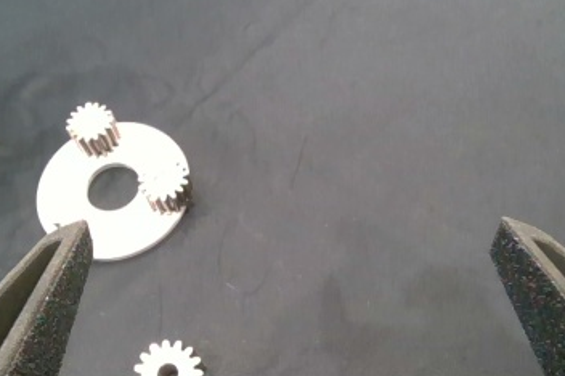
Is the small ridged gear @ x=93, y=130 more than 6cm wide, edge to edge? No.
The small ridged gear @ x=93, y=130 is how far from the camera, in cm? About 44.9cm.
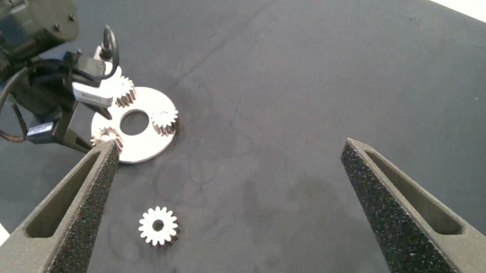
Is the smaller gear @ x=164, y=119 more than 2cm wide, edge to edge? Yes.
The small ridged gear @ x=160, y=224 is how far from the camera, in cm? About 40.6cm.
